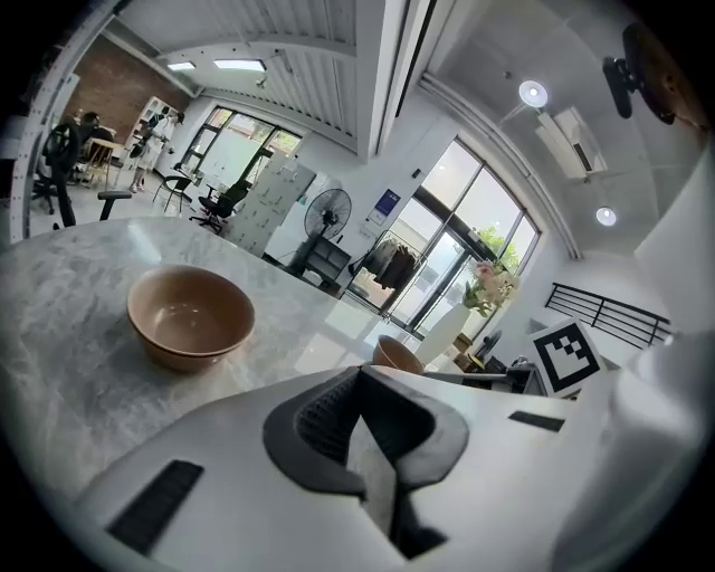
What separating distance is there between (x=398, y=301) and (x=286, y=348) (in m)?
3.685

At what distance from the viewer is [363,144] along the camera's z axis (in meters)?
2.276

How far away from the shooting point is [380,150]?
2.633 meters

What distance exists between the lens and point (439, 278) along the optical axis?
366.9 cm

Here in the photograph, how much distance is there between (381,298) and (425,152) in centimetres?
327.9

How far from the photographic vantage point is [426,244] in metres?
3.458

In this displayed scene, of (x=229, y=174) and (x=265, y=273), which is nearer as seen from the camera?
(x=265, y=273)

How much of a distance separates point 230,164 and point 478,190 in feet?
19.305

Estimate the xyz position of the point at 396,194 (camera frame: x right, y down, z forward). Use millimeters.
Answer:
(736, -1758, 2983)

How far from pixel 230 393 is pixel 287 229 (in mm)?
2912

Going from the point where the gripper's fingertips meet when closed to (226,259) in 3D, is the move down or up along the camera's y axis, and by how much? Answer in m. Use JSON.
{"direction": "up", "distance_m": 0.109}

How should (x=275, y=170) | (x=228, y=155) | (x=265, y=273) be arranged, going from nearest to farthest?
(x=265, y=273), (x=275, y=170), (x=228, y=155)

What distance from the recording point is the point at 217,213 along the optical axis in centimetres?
247.9

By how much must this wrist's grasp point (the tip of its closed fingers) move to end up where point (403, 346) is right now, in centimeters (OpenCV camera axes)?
(9.4, 8.1, 24.5)

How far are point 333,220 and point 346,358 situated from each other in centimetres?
224.5

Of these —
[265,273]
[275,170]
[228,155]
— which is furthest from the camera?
[228,155]

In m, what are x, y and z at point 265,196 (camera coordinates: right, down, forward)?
(-1.593, -1.559, 2.509)

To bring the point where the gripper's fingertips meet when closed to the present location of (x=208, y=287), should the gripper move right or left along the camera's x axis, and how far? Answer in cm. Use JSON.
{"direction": "left", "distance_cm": 18.2}

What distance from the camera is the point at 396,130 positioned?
266.0 cm

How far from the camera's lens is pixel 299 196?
100.38 inches

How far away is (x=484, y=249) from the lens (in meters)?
3.478

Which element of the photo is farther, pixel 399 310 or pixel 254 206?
pixel 399 310

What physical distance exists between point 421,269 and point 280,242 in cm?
287.5

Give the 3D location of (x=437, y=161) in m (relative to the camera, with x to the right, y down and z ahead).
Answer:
(1.644, -2.584, 2.842)

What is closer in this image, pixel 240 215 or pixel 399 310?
pixel 240 215

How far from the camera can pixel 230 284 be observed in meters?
0.171

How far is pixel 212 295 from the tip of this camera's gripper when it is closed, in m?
0.190
